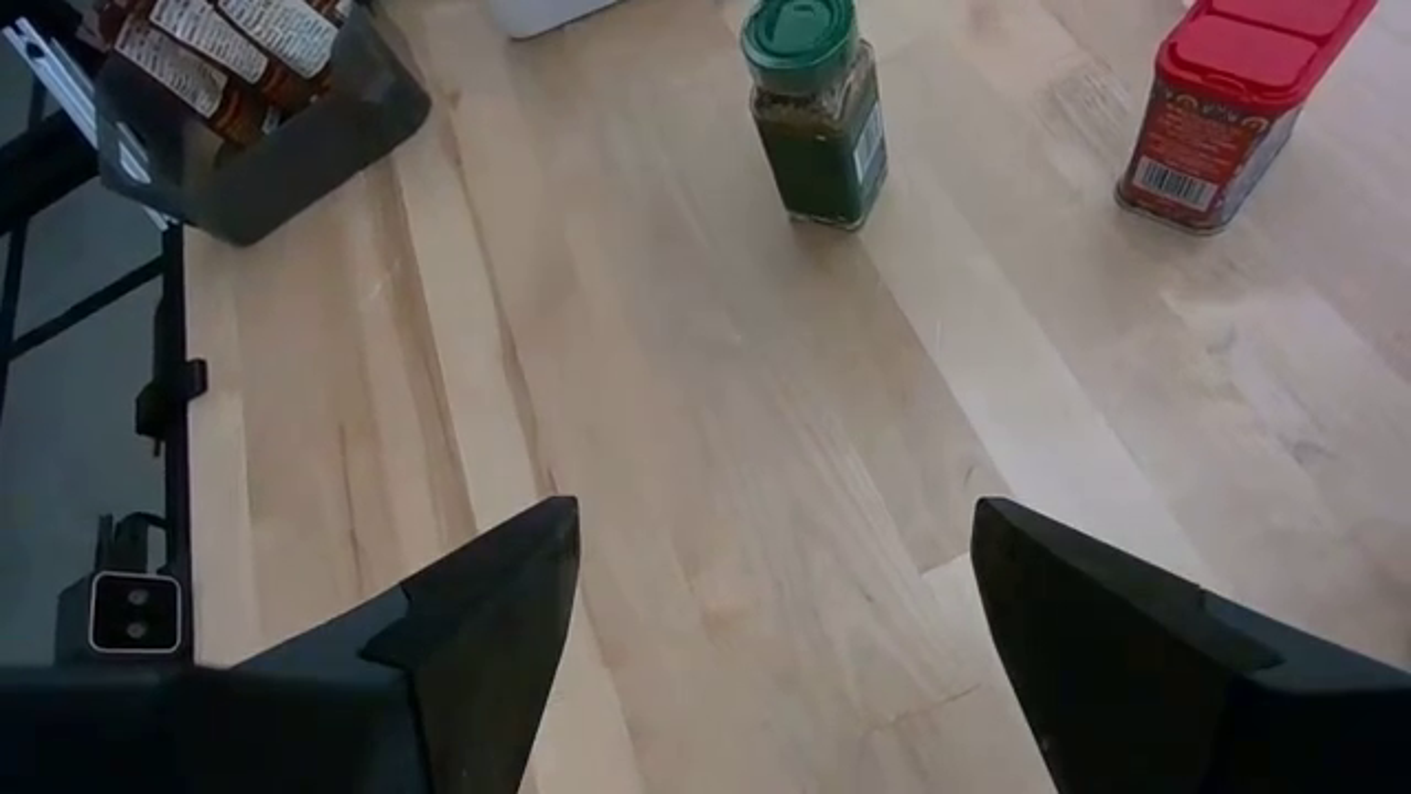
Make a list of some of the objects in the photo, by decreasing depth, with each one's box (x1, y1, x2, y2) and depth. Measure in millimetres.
- brown packet: [110, 15, 278, 146]; 479 mm
- dark gray plastic bin: [95, 7, 430, 245]; 457 mm
- green lid spice jar: [741, 0, 886, 229]; 283 mm
- red lid spice container: [1116, 0, 1376, 234]; 236 mm

